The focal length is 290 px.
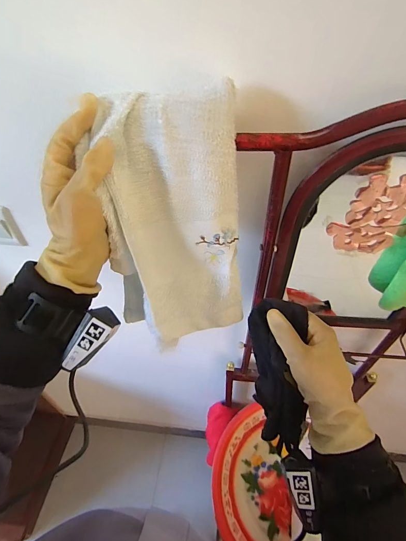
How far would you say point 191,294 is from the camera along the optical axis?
0.354 meters

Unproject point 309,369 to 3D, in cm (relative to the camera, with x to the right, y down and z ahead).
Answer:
(11.1, 10.2, 30.4)

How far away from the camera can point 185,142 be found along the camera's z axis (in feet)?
0.955

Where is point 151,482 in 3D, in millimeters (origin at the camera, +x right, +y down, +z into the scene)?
(-240, 984, 1362)

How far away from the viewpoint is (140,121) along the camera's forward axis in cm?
29.3

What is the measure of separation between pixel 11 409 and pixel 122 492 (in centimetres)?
136.2

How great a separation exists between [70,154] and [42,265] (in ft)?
0.366

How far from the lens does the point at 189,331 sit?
361mm

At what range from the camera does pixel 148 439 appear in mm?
1422

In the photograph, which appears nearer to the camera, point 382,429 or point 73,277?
point 73,277

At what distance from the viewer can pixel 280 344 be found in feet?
1.071

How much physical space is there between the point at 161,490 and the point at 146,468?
11.4 cm

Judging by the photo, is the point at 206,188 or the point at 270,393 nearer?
the point at 206,188

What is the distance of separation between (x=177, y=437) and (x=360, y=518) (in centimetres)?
132.2

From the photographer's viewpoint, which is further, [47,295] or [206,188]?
[206,188]

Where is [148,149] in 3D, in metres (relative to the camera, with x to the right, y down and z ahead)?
(-0.056, -0.126, 0.303)

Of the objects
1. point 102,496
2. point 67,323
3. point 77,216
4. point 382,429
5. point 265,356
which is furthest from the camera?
point 382,429

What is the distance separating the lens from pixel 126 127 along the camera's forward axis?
0.295 meters

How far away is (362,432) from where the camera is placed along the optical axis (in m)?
0.292

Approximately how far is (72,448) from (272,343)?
4.766 feet

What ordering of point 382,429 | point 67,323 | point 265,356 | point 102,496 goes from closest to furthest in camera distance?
point 67,323 → point 265,356 → point 102,496 → point 382,429

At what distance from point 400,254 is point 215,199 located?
295 millimetres

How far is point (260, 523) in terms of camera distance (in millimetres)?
697
